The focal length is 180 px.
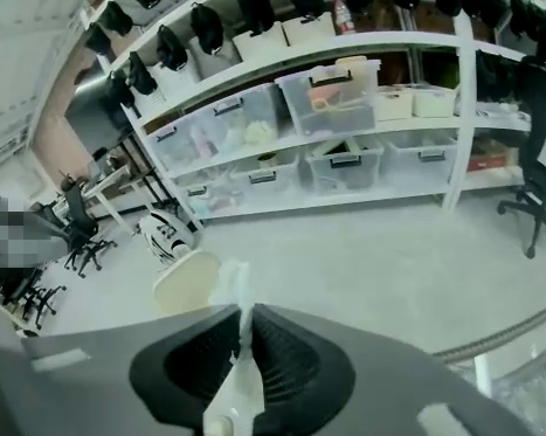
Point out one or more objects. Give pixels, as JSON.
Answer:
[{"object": "crumpled white wrapper", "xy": [230, 396]}]

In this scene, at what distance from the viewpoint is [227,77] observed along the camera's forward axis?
2.337 feet

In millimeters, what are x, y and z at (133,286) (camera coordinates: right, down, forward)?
(-1143, 586, 1143)

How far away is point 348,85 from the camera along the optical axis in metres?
0.595

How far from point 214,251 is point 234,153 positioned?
0.732 meters

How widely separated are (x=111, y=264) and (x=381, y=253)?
2.494 metres

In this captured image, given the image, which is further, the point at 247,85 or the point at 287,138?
the point at 247,85

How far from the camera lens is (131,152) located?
1.471 meters

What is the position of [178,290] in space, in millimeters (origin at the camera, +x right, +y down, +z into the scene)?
(-217, 171, 357)

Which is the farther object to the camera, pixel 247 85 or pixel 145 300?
pixel 247 85

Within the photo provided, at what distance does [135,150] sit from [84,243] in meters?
1.345

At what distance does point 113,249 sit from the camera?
5.583 feet

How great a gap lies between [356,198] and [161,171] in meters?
1.352

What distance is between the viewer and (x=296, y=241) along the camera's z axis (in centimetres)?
115.5

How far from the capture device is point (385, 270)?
84.0 centimetres

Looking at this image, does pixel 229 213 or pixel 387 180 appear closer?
pixel 387 180

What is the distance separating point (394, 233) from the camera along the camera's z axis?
98.5cm

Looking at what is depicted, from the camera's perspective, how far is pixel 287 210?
1409 mm
